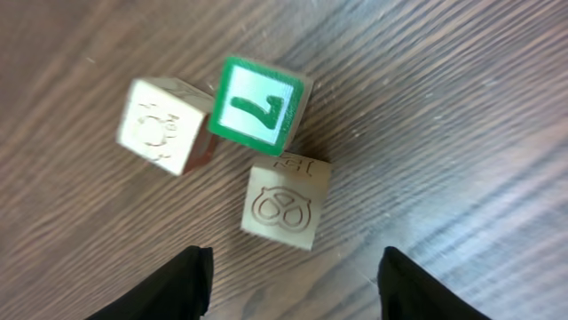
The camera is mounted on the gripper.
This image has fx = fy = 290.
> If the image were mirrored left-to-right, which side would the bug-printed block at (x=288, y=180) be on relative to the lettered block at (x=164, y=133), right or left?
left
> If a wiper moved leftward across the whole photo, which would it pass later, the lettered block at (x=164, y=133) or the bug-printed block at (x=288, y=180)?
the lettered block
